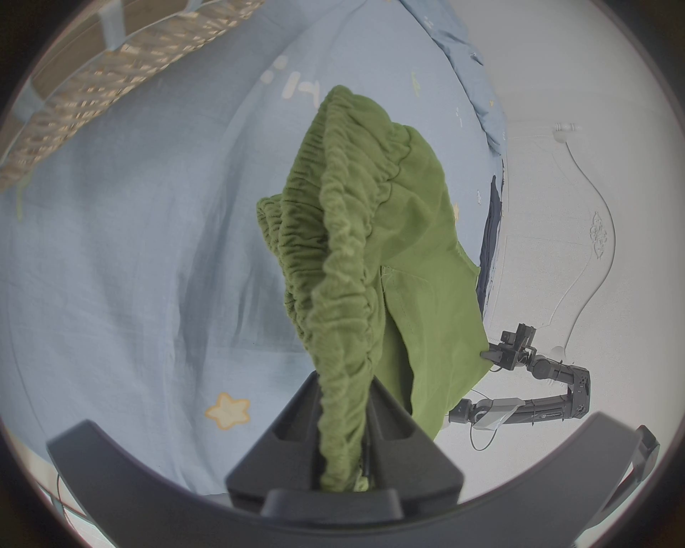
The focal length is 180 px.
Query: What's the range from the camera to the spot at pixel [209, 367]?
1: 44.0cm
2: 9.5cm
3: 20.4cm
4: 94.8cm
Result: 2
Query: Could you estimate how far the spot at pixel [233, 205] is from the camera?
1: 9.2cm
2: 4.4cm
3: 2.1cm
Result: 1
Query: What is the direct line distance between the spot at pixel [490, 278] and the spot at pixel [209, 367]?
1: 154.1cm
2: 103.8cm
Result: 2
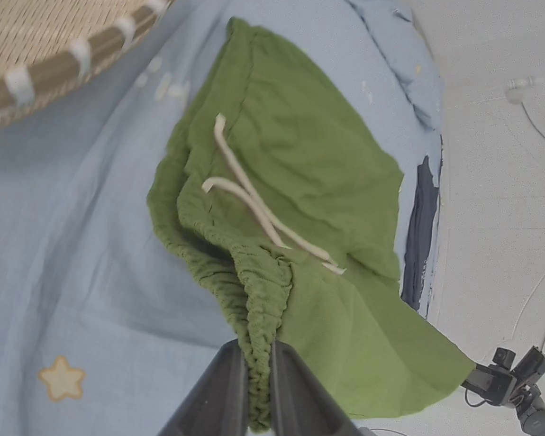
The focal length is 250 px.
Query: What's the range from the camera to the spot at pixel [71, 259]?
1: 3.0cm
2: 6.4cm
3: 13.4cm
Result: 3
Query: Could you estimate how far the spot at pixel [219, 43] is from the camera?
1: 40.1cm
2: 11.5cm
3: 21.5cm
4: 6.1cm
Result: 3
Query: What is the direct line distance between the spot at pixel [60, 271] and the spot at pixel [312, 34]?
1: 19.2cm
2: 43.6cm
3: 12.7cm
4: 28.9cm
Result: 2
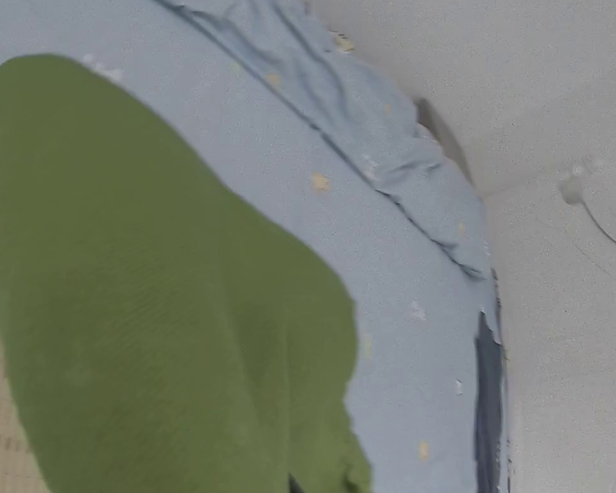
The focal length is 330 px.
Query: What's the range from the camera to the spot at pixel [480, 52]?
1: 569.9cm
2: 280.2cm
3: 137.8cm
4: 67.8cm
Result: 3
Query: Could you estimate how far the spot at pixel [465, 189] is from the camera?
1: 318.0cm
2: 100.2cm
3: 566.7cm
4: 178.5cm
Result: 2
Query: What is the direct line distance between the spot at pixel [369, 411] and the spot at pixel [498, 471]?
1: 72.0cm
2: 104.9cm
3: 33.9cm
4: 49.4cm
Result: 1
